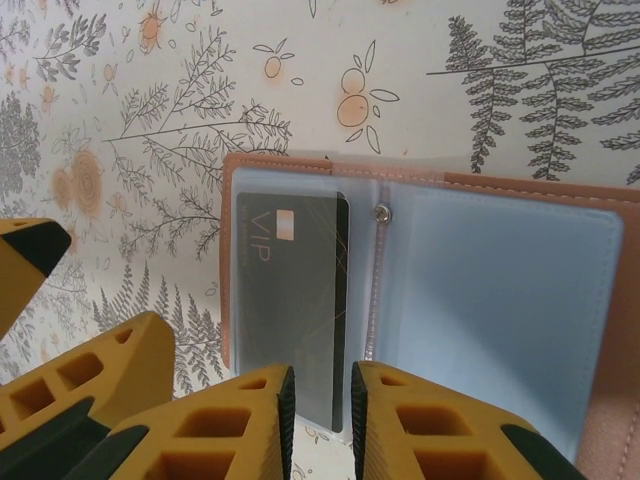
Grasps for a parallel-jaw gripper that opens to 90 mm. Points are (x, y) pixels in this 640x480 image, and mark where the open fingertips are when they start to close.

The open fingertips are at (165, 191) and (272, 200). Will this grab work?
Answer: No

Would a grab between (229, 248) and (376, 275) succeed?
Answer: Yes

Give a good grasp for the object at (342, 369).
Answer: [[226, 283], [385, 323]]

